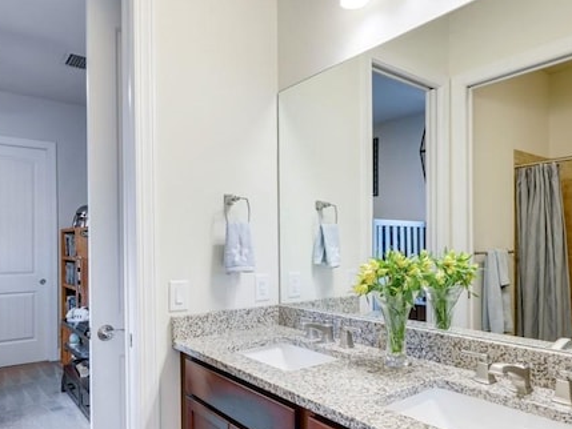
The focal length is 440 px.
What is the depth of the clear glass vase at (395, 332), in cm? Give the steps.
Edge pixels: (394, 296), (401, 368)
True size: about 23.3 cm
Size in pixels = sqrt((401 - 394)^2 + (368 - 296)^2) = 72 px
Distance from the camera = focal length * true size / size in pixels = 440 * 23.3 / 72 = 142.4 cm
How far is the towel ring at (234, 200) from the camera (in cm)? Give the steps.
Edge pixels: (223, 207), (251, 208)
True size: about 12.0 cm
Size in pixels = sqrt((251 - 223)^2 + (208 - 207)^2) = 28 px
Distance from the camera = focal length * true size / size in pixels = 440 * 12.0 / 28 = 188.6 cm
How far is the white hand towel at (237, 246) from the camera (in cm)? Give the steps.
Edge pixels: (239, 220), (239, 272)
True size: about 21.9 cm
Size in pixels = 272 - 220 = 52 px
Distance from the camera = focal length * true size / size in pixels = 440 * 21.9 / 52 = 185.3 cm
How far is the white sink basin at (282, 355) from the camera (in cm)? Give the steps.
Edge pixels: (240, 352), (335, 359)
True size: about 38.2 cm
Size in pixels = sqrt((335 - 240)^2 + (359 - 352)^2) = 95 px
Distance from the camera = focal length * true size / size in pixels = 440 * 38.2 / 95 = 176.9 cm
